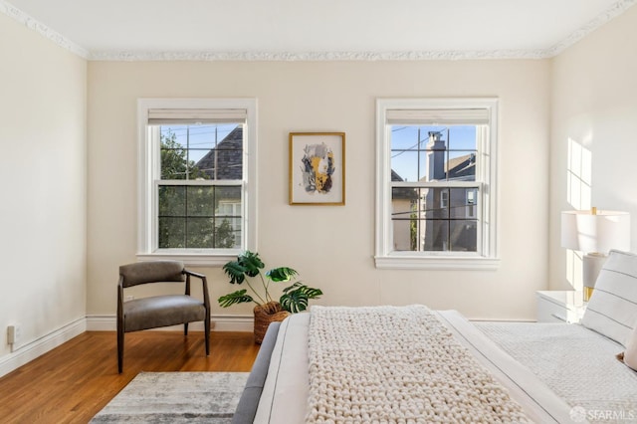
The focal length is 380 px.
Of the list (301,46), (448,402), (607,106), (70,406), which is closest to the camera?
(448,402)

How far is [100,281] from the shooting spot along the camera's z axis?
373 centimetres

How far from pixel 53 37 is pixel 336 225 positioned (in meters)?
2.94

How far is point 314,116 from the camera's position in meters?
3.65

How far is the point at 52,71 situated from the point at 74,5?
721 millimetres

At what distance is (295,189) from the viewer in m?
3.66

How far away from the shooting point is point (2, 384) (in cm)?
264

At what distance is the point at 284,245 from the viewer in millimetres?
3688

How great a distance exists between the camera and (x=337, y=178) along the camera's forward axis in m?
3.66

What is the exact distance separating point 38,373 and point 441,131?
393 cm

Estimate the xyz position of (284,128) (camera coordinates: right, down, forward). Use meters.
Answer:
(-0.33, -0.80, 3.66)

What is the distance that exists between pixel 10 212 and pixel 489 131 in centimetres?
406

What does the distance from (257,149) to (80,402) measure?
2379mm

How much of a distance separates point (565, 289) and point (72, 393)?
396cm

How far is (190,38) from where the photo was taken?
332cm

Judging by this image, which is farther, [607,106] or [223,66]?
[223,66]

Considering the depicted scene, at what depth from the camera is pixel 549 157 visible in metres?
3.59

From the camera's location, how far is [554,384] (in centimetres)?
130

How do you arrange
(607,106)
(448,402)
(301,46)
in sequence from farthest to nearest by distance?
1. (301,46)
2. (607,106)
3. (448,402)

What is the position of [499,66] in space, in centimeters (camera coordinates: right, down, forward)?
(170, -137, 360)

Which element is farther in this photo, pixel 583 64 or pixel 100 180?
pixel 100 180

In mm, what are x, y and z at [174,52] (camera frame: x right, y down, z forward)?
(-1364, -1515, 3623)

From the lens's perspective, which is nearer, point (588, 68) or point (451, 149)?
point (588, 68)
